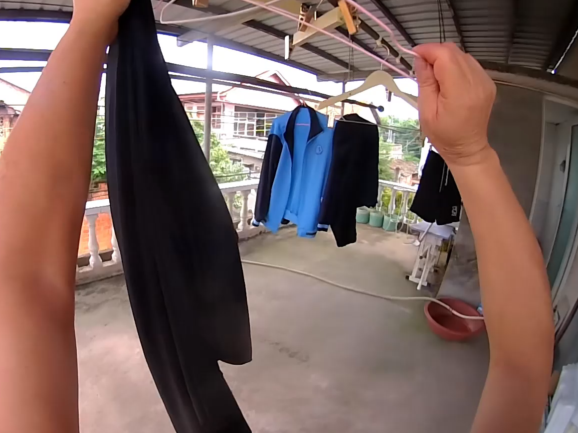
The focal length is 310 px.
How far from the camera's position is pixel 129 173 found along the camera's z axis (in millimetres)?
253

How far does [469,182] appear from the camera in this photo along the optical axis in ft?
0.83

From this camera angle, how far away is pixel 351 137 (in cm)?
211.9

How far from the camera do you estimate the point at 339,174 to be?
6.518ft

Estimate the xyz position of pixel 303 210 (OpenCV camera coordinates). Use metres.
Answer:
(0.091, -0.033, 1.901)

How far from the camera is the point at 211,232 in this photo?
0.931ft

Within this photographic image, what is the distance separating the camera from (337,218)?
2.01 meters

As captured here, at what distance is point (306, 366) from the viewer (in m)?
2.05

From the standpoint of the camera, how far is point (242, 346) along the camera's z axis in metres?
0.34

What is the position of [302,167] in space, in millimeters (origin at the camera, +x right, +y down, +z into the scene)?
(85, -291, 1832)

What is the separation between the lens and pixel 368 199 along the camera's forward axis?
2213 mm

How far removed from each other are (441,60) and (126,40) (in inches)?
10.98

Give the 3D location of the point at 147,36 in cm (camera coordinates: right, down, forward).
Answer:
(-12.5, -17.3, 23.1)

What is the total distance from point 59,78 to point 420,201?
2.48 meters

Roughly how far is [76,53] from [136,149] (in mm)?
104
